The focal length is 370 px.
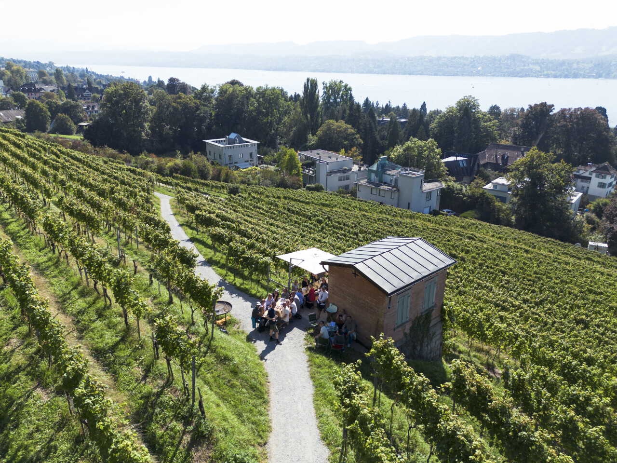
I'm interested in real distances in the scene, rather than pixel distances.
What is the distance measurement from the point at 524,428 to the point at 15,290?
18004mm

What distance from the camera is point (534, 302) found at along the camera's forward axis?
3356 cm

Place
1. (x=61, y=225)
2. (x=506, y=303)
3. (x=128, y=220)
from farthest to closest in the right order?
(x=506, y=303)
(x=128, y=220)
(x=61, y=225)

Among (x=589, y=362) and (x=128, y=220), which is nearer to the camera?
(x=589, y=362)

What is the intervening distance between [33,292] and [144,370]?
16.7 ft

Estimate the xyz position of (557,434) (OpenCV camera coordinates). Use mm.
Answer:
(8435, 6854, 12672)

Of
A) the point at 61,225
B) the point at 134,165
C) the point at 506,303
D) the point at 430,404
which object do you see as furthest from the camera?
the point at 134,165

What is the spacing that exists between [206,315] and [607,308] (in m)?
35.4

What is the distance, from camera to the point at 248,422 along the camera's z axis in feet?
39.0

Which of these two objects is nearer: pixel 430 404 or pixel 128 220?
pixel 430 404

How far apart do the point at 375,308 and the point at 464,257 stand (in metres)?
29.6

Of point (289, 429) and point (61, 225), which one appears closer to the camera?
point (289, 429)

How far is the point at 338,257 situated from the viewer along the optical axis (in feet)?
60.6

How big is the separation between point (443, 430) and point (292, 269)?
46.7 ft

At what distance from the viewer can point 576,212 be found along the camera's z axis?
72.6 meters

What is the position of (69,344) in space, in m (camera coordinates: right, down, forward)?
(-8.95, 4.23, 14.02)

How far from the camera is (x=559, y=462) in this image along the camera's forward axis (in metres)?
10.3

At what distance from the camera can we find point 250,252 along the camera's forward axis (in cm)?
2334

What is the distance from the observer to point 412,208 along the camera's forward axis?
217 feet

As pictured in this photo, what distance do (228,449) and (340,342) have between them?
6.68m

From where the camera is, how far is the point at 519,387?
44.7 feet

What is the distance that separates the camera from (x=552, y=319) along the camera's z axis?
3000 cm

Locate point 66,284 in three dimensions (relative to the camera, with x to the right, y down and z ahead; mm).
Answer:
(-11654, 2540, 18031)
